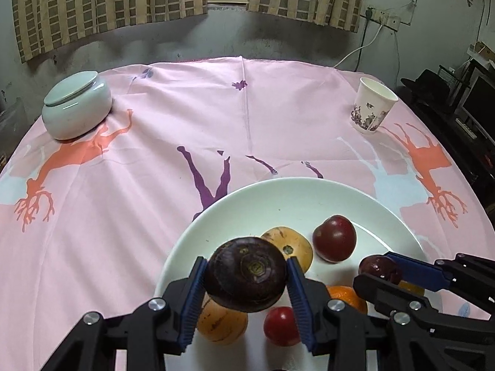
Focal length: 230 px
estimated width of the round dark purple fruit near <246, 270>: 4.0 cm
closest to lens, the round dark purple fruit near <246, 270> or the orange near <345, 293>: the round dark purple fruit
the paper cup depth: 28.9 cm
